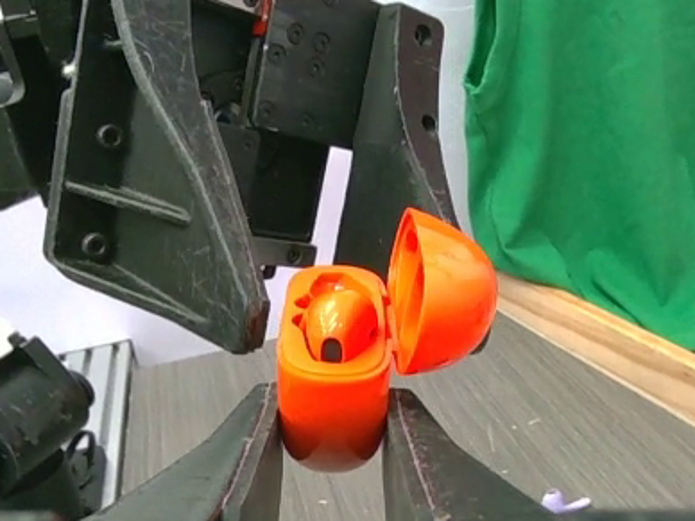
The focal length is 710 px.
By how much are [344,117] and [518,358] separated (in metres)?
0.462

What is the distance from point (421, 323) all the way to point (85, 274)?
4.20 inches

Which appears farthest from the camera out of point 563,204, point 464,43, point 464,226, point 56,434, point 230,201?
point 464,226

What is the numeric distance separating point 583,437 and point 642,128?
28.7cm

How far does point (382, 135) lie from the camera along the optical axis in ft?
0.750

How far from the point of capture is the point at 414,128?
22.4 cm

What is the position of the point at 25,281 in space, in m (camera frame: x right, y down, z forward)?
(-0.343, 0.023, 0.746)

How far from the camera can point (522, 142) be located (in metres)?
0.649

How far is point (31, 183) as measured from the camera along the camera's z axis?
28.8 centimetres

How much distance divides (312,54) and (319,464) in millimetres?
143

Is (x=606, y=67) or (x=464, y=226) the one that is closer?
(x=606, y=67)

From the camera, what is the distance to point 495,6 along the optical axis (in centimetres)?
61.3

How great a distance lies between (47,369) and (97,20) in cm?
33.1

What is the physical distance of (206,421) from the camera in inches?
24.45

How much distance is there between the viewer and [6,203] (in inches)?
12.20

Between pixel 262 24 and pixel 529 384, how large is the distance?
467mm

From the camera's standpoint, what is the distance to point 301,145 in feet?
0.789

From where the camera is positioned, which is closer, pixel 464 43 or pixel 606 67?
pixel 606 67

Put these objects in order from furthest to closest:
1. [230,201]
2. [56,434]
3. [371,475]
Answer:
[371,475] → [56,434] → [230,201]

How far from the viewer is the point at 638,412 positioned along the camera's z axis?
1.809 feet

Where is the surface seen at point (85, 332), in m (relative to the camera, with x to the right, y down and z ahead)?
(-0.293, 0.080, 0.778)

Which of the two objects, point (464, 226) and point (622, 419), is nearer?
point (622, 419)

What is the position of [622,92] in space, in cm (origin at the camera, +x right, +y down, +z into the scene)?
(24.2, -14.7, 63.2)
